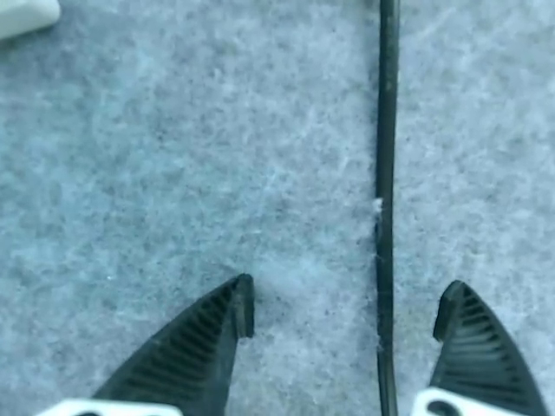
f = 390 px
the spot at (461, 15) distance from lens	11 cm.
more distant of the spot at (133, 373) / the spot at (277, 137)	The spot at (277, 137).
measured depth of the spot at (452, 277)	12 cm.
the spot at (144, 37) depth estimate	11 cm.
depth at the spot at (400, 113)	12 cm.
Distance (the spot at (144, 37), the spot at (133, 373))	9 cm.
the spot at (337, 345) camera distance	12 cm.
